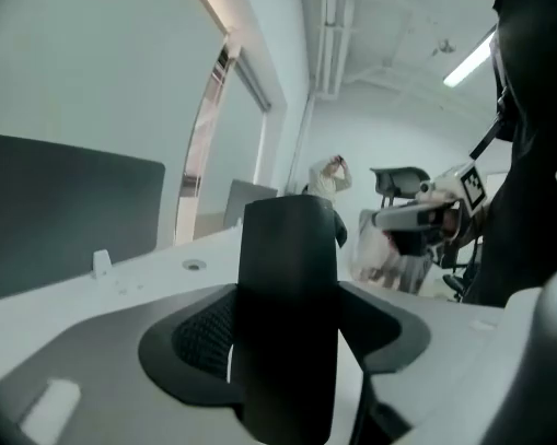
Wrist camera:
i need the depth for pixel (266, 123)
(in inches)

53.9

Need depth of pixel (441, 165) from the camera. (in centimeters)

205.6

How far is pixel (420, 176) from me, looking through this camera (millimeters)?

527

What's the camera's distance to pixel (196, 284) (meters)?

0.365

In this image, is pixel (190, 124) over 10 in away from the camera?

Yes.

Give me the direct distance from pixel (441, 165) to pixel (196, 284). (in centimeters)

371.9

